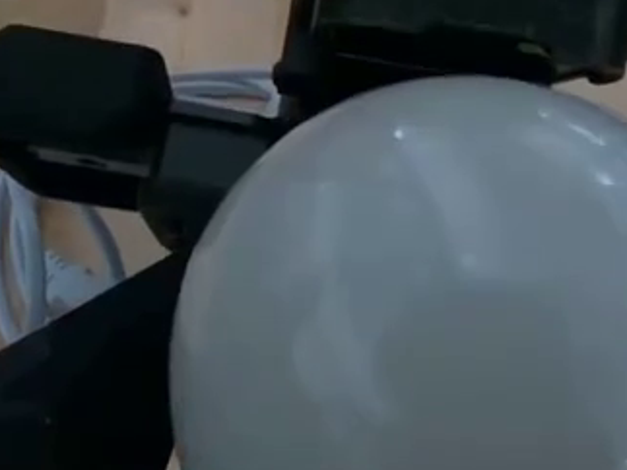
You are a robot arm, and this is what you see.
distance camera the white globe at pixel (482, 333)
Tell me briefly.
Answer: The camera is 59 mm from the white globe at pixel (482, 333).
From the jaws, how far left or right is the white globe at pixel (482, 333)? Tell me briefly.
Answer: 4 mm right, approximately.
